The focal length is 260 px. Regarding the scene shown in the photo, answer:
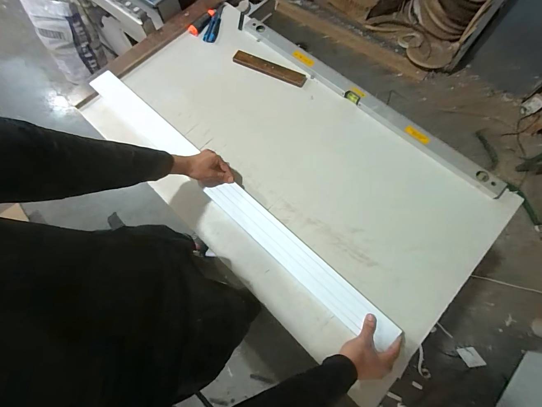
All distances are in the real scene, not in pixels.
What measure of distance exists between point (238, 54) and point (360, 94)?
0.443 m

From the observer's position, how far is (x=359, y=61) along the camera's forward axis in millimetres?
1867

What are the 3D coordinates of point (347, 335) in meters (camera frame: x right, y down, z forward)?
(0.179, 0.309, 0.608)

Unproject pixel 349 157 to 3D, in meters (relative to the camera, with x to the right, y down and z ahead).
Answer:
(0.256, -0.149, 0.842)

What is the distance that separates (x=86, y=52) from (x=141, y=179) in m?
1.646

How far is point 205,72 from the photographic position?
923 mm

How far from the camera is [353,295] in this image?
23.79 inches

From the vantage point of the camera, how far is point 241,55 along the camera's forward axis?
0.904 metres

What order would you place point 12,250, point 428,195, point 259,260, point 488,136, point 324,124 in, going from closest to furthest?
point 12,250 → point 259,260 → point 428,195 → point 324,124 → point 488,136

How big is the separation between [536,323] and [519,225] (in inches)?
21.45

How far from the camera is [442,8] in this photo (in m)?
1.710

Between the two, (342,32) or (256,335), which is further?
(342,32)

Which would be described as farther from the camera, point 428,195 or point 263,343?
point 263,343

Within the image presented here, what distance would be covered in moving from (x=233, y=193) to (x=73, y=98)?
210.0 centimetres

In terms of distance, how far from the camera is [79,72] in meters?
1.685

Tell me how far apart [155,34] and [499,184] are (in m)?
1.218

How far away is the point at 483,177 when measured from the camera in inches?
28.04

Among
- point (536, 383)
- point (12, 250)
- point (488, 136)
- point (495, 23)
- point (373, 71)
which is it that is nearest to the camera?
point (12, 250)

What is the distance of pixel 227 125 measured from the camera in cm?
83.5

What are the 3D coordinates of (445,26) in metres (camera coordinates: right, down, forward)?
(1.141, -1.160, 1.700)

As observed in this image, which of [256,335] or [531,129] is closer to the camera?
[256,335]

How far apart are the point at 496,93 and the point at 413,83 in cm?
51.9

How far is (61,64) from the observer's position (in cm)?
163.9
